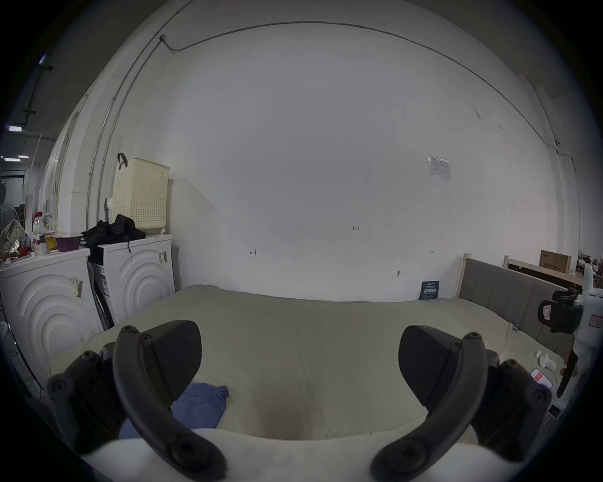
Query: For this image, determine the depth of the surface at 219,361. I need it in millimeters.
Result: 468 millimeters
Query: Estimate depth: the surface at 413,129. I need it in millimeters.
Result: 983 millimeters
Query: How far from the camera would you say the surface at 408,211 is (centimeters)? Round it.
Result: 106 centimeters
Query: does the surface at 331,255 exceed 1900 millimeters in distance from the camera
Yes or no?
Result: no
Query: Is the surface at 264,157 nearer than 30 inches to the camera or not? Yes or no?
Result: no
